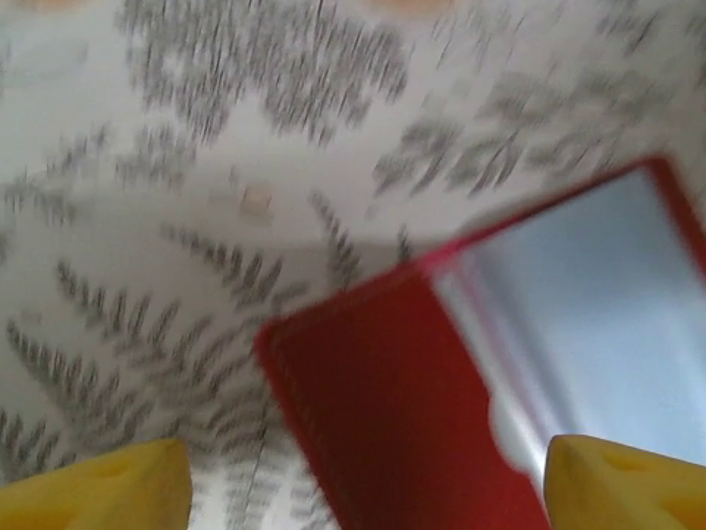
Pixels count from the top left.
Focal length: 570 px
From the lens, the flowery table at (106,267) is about 15.7 cm away.
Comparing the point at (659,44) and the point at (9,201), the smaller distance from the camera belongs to the point at (9,201).
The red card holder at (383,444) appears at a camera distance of 16.0 cm.
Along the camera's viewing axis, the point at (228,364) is 16.0 cm out.
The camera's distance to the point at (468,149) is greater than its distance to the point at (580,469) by 9.7 cm.
